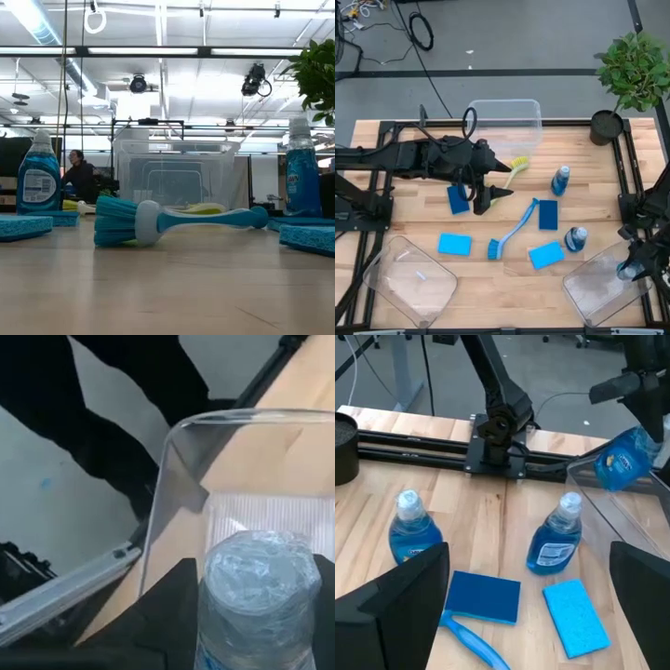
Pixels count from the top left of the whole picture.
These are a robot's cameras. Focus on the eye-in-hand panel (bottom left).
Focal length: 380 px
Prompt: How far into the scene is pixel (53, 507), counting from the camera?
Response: 147.2 cm.

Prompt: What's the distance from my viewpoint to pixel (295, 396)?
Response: Approximately 37.8 cm.

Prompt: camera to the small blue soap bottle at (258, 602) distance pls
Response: 8.0 cm from the camera.

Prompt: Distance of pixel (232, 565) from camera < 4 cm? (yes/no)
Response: No.

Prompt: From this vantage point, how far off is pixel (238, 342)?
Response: It's roughly 151.6 cm from the lens.

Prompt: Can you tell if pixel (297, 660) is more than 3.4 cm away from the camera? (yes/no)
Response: Yes.

